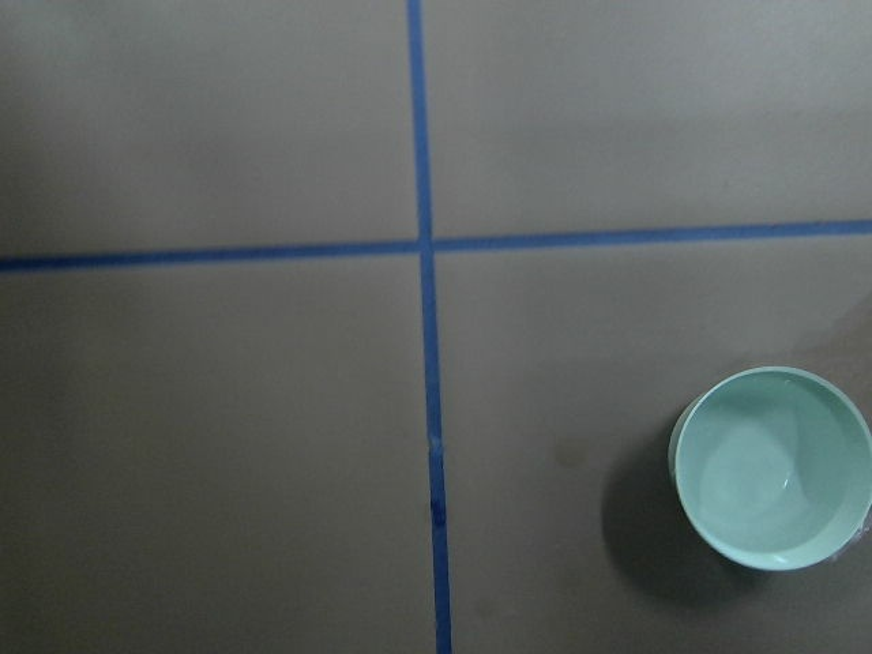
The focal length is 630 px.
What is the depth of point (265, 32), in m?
0.437
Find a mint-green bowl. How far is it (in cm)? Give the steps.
Position in the image: (770, 450)
Edge pixels: (770, 367), (770, 570)
Apparent size = 570 - 367 = 203 px
Real size: about 12.3 cm
Depth = focal length * real size / apparent size = 630 * 12.3 / 203 = 38.2 cm
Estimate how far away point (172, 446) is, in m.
0.421
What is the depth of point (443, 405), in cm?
42.2
